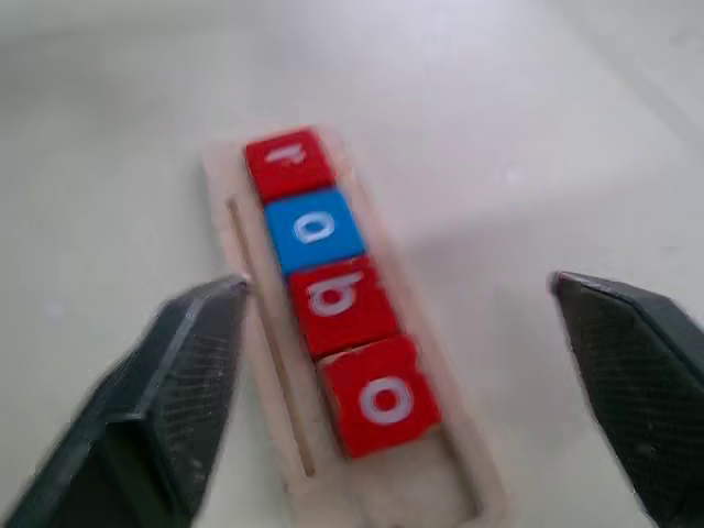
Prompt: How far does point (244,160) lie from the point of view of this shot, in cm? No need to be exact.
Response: Around 17 cm.

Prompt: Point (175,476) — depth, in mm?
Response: Around 62 mm.

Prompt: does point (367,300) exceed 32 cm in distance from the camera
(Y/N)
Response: N.

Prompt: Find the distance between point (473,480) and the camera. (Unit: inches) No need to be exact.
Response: Around 5 in.

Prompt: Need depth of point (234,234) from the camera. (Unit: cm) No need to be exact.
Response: Around 15 cm.

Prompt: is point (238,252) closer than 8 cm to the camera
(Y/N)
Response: N.

